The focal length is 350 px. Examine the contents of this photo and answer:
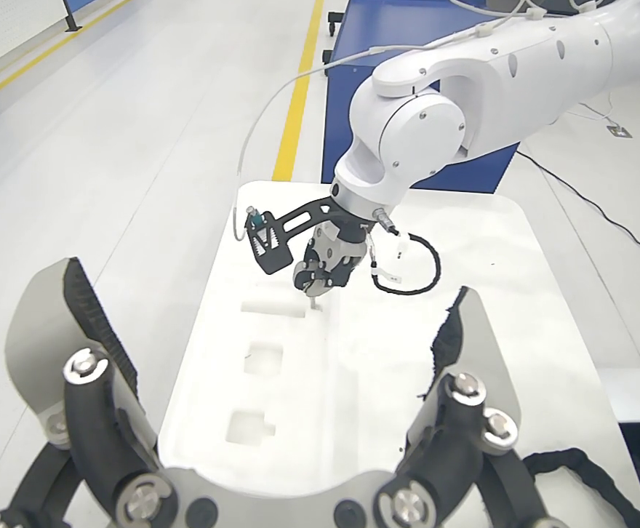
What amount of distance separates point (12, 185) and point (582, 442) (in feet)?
7.892

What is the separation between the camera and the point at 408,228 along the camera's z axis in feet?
2.316

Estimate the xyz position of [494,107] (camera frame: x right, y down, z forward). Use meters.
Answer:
(0.150, -0.134, 0.313)

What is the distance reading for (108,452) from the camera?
0.215ft

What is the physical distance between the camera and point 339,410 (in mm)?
458

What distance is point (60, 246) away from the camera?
1.397 metres

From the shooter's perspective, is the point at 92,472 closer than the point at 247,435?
Yes

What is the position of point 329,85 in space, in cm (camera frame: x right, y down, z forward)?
(1.8, -36.1, 71.2)

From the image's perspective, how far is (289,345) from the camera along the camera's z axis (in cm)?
48.8

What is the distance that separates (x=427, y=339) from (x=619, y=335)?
118.6 centimetres

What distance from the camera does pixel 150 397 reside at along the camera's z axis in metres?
1.031

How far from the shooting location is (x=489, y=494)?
0.081 meters

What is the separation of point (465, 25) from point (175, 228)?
49.34 inches

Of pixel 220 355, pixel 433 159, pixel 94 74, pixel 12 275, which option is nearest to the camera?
pixel 433 159

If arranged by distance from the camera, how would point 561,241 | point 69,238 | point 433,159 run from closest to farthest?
point 433,159 < point 69,238 < point 561,241

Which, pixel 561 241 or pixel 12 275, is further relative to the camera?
pixel 561 241

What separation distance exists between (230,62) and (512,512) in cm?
316.3

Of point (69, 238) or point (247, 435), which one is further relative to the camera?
point (69, 238)

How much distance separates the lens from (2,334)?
1115 millimetres

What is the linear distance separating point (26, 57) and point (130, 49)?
3.359 feet

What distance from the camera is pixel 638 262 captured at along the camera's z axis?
1.540 meters

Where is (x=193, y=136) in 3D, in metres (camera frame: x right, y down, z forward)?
(-0.741, -0.755, 1.990)

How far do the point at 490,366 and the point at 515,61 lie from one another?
0.291 meters
